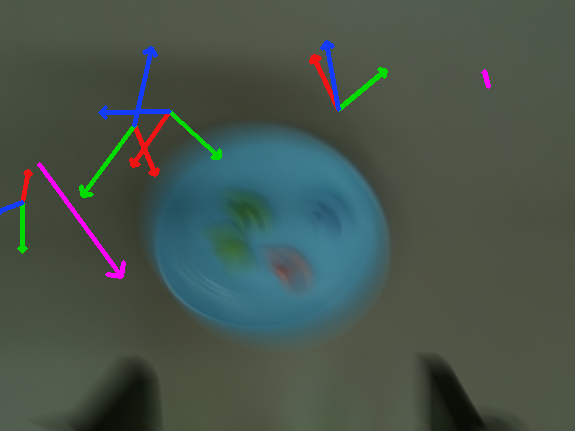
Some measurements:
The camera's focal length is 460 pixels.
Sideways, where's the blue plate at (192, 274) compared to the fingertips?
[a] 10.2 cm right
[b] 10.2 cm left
b
